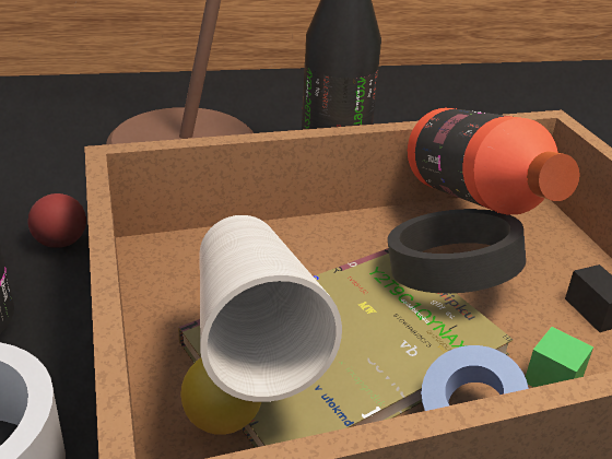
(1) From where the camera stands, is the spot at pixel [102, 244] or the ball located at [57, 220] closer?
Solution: spot at pixel [102, 244]
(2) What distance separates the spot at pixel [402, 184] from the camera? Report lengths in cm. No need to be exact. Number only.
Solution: 59
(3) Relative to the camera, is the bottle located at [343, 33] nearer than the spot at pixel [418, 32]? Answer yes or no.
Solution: Yes
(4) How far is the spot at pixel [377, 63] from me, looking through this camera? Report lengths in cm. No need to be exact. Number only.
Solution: 56
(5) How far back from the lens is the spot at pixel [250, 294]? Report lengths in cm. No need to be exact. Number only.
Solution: 43
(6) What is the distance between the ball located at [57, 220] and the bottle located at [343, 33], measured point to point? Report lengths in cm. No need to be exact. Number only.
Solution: 25
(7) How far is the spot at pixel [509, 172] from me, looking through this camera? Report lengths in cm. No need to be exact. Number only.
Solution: 45
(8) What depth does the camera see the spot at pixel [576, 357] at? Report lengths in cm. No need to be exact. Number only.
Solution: 42
